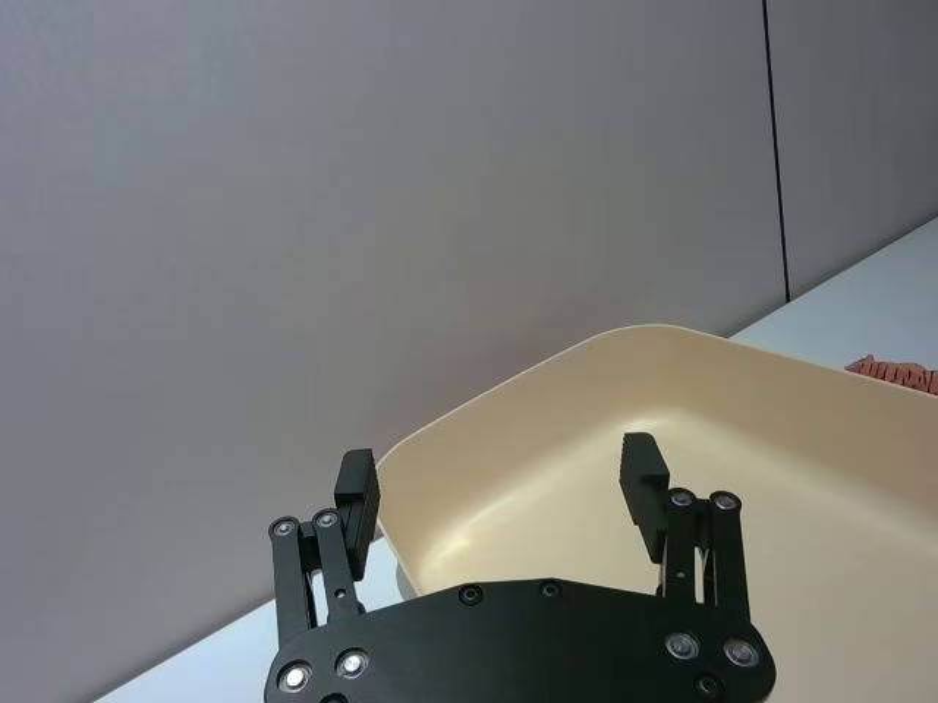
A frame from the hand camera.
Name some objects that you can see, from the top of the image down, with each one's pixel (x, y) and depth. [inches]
- reddish-brown ridged object: [913, 375]; 13.1 in
- beige plastic bin: [834, 473]; 12.8 in

